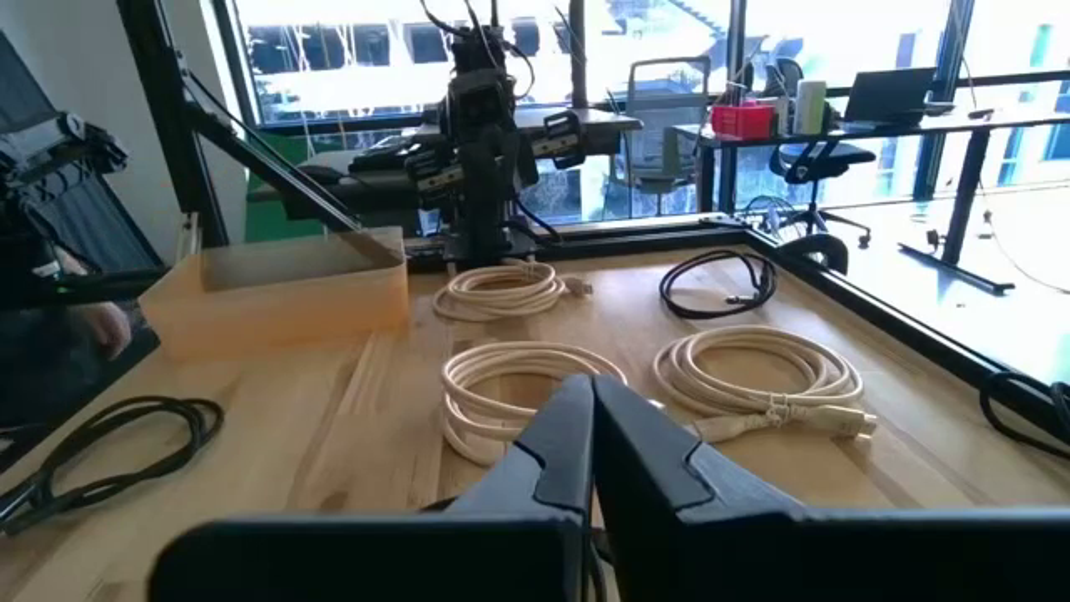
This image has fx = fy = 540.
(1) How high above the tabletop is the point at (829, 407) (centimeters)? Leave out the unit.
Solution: 2.1
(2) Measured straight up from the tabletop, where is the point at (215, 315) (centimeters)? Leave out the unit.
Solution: 4.1
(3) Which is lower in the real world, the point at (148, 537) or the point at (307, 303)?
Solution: point at (148, 537)
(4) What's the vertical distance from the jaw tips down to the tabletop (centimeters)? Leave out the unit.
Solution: 18.7
